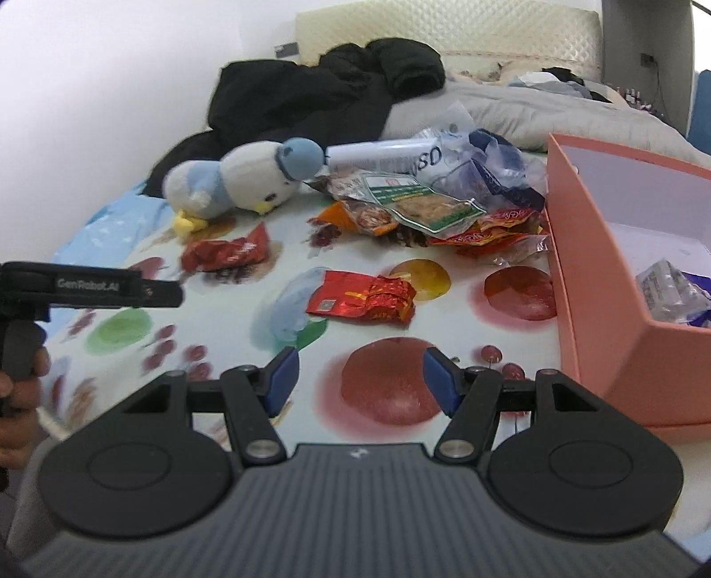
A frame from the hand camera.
1. Compare the spot at (x=566, y=142) with the spot at (x=183, y=161): which one is closer to the camera?
spot at (x=566, y=142)
2. Based on this photo, what's the distance between the spot at (x=183, y=161) and the spot at (x=120, y=188)? I need it in inches. Just the number.
30.4
3. Is the spot at (x=360, y=107) farther from the camera than the spot at (x=296, y=525)? Reply YES or NO.
YES.
4. how much further is the spot at (x=120, y=188) than the spot at (x=509, y=269) from the cam
I need it in inches. Just the number.
31.0
5. What's the camera depth reading for the spot at (x=385, y=306)? I need it in inches. Just the number.
11.2
